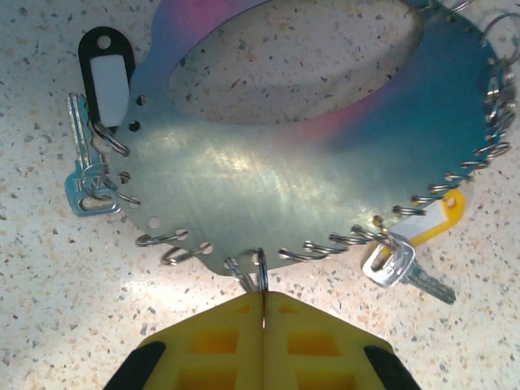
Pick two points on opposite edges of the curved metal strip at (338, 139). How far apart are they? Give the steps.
Actual span: about 16.5 cm
Edges: (118, 132), (482, 145)
Span in the image = sqrt((482 - 118)^2 + (145 - 132)^2) = 364 px
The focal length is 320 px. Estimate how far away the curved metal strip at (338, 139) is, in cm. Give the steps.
Depth = focal length * actual span / span in the image = 320 * 16.5 / 364 = 14.5 cm
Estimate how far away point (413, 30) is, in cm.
14.4
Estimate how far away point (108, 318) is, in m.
0.147
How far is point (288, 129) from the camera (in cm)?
14.0
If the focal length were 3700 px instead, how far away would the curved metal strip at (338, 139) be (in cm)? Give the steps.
Depth = focal length * actual span / span in the image = 3700 * 16.5 / 364 = 167.7 cm
